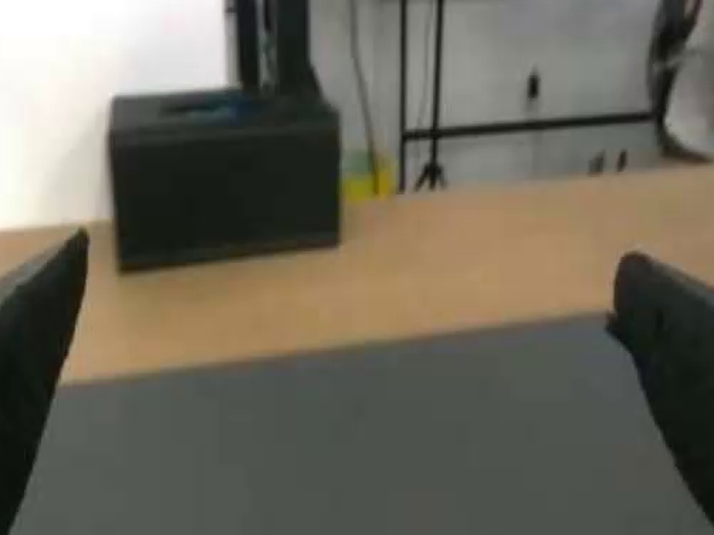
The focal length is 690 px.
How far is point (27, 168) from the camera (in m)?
0.676
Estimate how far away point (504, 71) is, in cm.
303.3
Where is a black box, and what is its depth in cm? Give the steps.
Location: (223, 172)
Edges: (113, 184), (339, 168)
Size in the image = √((339 − 113)² + (184 − 168)²) = 227 px
Physical size ≈ 19.3 cm
Distance from the camera = focal length × physical size ÷ size in the image = 690 × 19.3 ÷ 227 = 58.7 cm
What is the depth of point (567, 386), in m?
0.446
